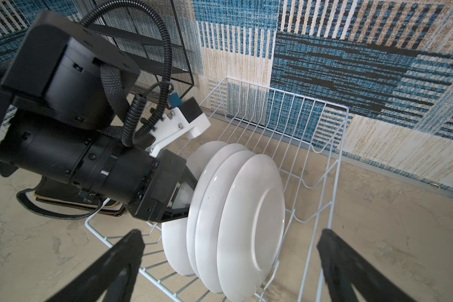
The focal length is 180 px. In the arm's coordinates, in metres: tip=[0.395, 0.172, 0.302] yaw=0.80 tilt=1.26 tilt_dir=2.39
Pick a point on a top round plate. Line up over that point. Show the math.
Top round plate: at (231, 148)
Spot straight below the gripper: (236, 296)
Error right in the picture: about -0.002 m
Error up in the picture: about 0.157 m
Picture right, in the arm's axes = (cos(yaw), sin(yaw)) = (cos(0.80), sin(0.80)) = (0.697, 0.717)
Picture up, in the arm's axes = (-sin(yaw), cos(yaw)) = (-0.717, 0.697)
Move = error right * picture right + error up * picture up = -0.002 * (0.697, 0.717) + 0.157 * (-0.717, 0.697) = (-0.114, 0.108) m
New position = tip + move = (0.395, 0.172) + (-0.114, 0.108) = (0.281, 0.280) m
Length of the move = sqrt((-0.114)^2 + 0.108^2) = 0.157 m
Lined up already (within 0.02 m)? 0.157 >= 0.02, so no
